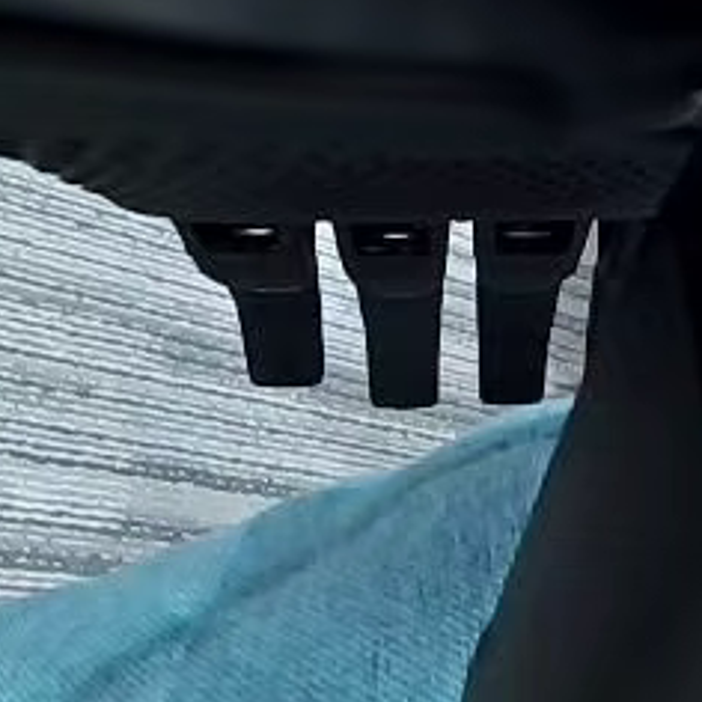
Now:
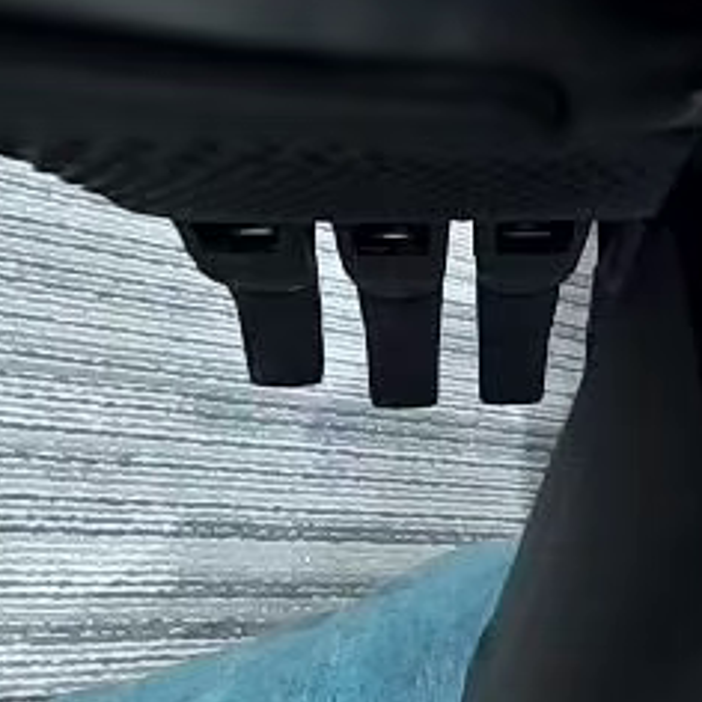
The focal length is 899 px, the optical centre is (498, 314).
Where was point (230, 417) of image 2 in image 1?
[200, 363]
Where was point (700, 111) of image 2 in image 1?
on the gripper
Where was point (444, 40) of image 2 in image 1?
on the gripper
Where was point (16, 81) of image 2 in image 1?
on the gripper
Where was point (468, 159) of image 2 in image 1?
on the gripper
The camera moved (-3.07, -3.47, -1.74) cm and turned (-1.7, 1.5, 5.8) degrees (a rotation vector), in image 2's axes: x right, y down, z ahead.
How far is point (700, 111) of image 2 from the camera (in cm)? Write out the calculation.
In image 1: it moves with the camera, so can't triangulate
Depth ~ 6.7 cm
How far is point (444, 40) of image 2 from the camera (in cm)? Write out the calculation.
In image 1: it moves with the camera, so can't triangulate
Depth ~ 5.7 cm
